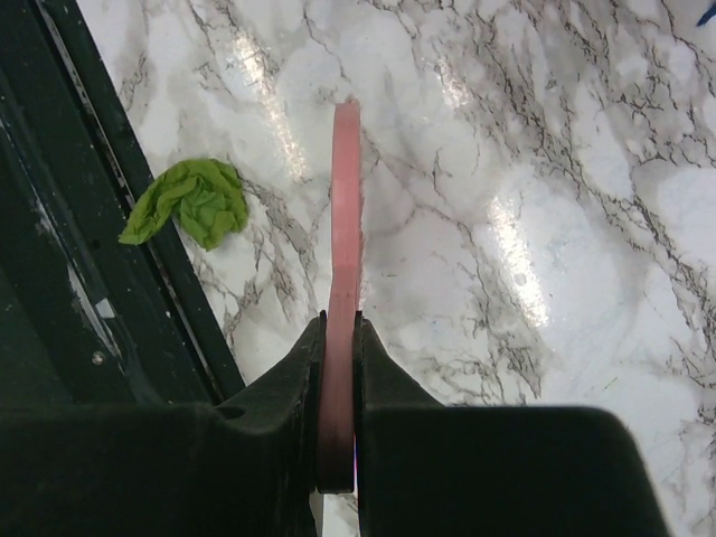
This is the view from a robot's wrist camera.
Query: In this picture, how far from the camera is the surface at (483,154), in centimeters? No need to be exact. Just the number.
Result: 28
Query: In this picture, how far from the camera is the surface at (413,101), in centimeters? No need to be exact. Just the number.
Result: 28
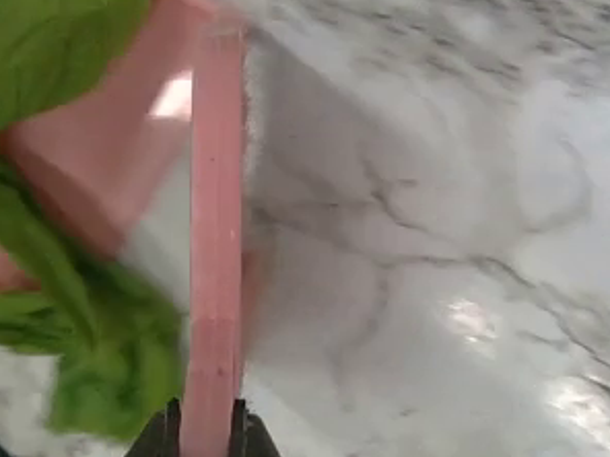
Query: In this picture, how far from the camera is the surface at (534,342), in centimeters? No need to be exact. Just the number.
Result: 26
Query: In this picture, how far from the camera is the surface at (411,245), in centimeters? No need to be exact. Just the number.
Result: 26
